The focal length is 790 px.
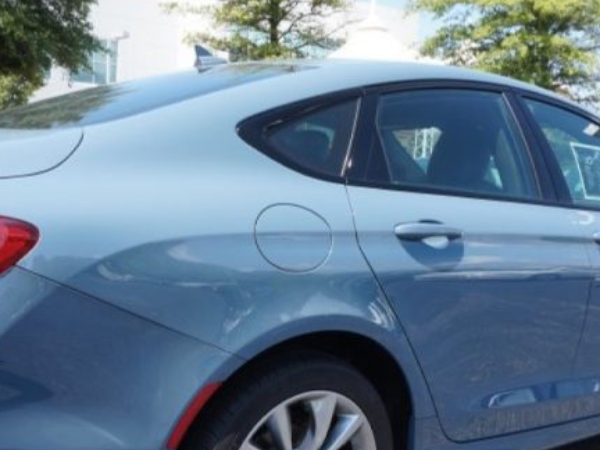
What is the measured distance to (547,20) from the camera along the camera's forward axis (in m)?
22.3

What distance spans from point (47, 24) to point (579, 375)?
1438 centimetres

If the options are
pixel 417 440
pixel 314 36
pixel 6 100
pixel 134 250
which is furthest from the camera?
pixel 6 100

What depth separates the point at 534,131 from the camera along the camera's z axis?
10.1ft

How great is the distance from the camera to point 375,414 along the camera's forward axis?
2.31 m

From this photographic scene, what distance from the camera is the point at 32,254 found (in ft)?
5.58

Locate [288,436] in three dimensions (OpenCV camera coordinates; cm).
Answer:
(-3, 58, 212)

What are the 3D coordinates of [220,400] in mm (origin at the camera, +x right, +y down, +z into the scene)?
(-205, 450, 1988)

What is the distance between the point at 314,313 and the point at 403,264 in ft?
1.26

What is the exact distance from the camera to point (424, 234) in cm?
242

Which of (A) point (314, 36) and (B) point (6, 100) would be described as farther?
(B) point (6, 100)

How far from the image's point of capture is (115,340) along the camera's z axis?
178 cm

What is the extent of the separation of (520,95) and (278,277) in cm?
153

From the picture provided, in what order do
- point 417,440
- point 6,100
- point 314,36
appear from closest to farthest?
point 417,440 → point 314,36 → point 6,100

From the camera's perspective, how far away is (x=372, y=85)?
8.47ft

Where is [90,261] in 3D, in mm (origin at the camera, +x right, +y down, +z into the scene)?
(-471, 83, 1758)

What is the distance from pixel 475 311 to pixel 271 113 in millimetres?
914

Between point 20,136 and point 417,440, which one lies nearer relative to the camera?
point 20,136

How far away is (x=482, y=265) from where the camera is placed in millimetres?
2573

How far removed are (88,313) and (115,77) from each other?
3606 centimetres

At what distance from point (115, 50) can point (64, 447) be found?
36078mm

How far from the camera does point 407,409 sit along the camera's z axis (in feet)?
7.95
